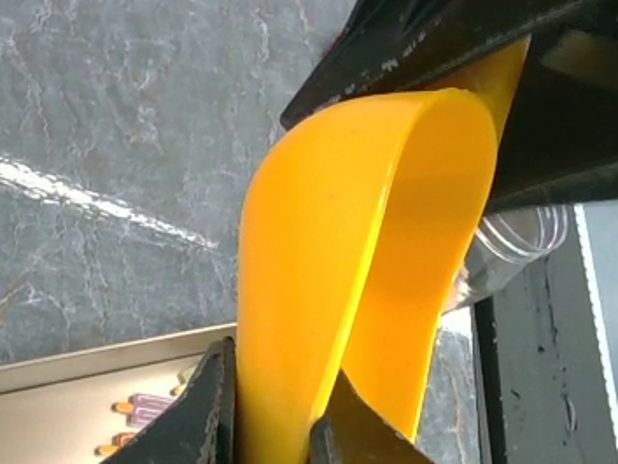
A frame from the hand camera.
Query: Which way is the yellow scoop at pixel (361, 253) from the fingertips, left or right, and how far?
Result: 1.4 centimetres to the right
